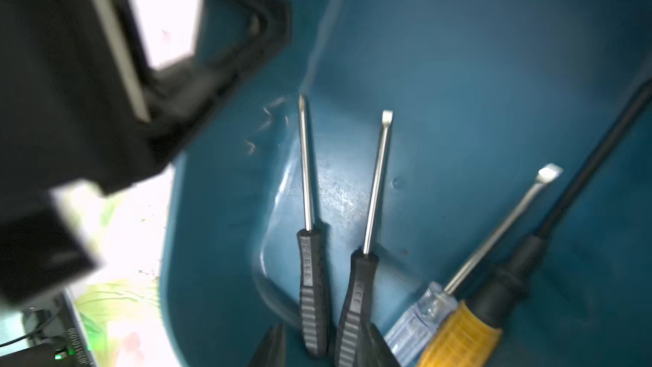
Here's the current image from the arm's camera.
To check whether a tray fits between them, you run a ruler from the cross-tip screwdriver near (x=312, y=286) toward the yellow-handled screwdriver near (x=462, y=343). Which way in the picture does it point, left or right?
right
Suppose someone mistakenly exchanged the positions of the yellow-handled screwdriver near (x=462, y=343) and the cross-tip screwdriver near (x=312, y=286). Would the yellow-handled screwdriver near (x=462, y=343) end up on the left or right of the cross-tip screwdriver near (x=312, y=286) from this camera's view?
left
After mirroring the image top-to-bottom, is the storage box near (x=466, y=75) on the right or left side?
right
